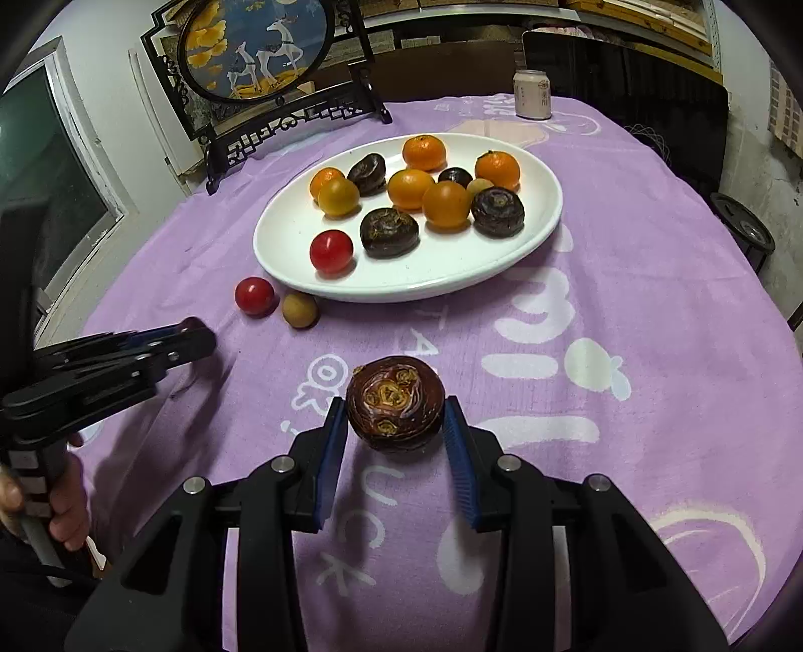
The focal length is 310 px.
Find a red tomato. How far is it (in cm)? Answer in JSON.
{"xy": [331, 252], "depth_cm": 19.7}
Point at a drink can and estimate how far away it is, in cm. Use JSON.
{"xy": [532, 94], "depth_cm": 36.2}
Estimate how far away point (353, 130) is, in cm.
50.2
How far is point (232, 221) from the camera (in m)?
0.340
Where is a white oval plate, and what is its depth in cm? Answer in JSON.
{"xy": [532, 236], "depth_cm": 17.0}
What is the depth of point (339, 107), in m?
0.508
